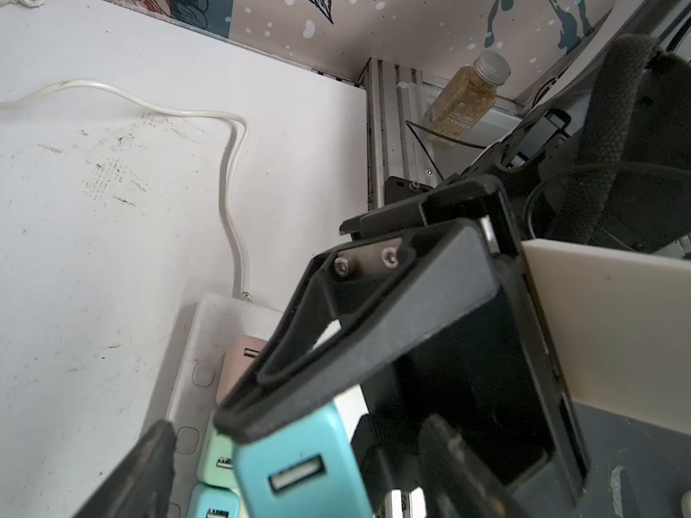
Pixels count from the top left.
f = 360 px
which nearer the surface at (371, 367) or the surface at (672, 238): the surface at (371, 367)
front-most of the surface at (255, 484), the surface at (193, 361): the surface at (255, 484)
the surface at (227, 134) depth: 39.6 cm
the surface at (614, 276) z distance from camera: 10.6 cm
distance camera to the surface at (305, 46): 53.1 cm
